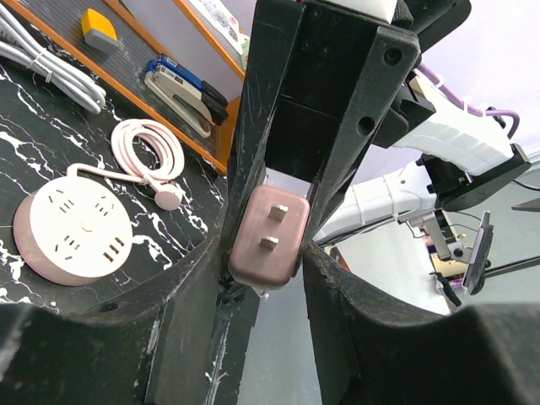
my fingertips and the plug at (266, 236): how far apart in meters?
The gap is 0.012 m.
